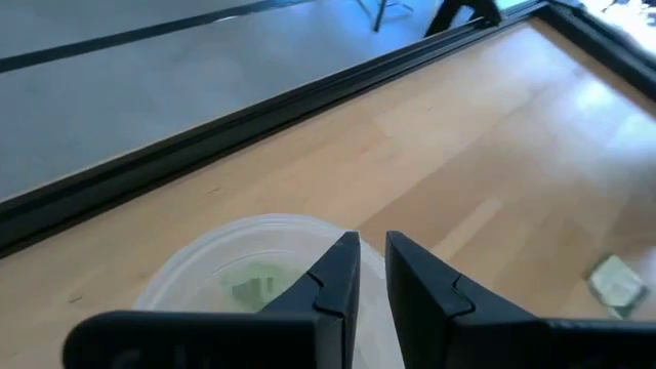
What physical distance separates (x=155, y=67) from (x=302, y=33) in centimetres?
78.4

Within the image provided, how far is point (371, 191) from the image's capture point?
0.860 ft

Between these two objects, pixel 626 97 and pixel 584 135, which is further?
pixel 626 97

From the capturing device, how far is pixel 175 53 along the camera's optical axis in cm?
146.2

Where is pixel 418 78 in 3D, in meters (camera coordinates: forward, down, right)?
(0.355, -0.118, 0.094)

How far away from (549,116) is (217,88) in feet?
4.32

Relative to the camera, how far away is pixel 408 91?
339 mm

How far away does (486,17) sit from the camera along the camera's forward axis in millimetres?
428

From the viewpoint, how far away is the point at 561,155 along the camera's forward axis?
0.35 m

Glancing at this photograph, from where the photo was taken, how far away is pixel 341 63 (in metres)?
1.74

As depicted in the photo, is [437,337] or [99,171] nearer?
[437,337]

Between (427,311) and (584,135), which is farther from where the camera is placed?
(584,135)

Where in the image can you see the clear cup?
[206, 268]

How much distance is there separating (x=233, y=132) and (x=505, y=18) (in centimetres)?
41.2

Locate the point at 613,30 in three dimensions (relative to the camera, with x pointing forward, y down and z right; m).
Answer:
(0.500, -0.240, 0.429)

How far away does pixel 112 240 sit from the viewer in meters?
0.20

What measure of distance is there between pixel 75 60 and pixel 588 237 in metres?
1.69

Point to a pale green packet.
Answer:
[254, 285]

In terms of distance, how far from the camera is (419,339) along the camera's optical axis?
7.1 cm
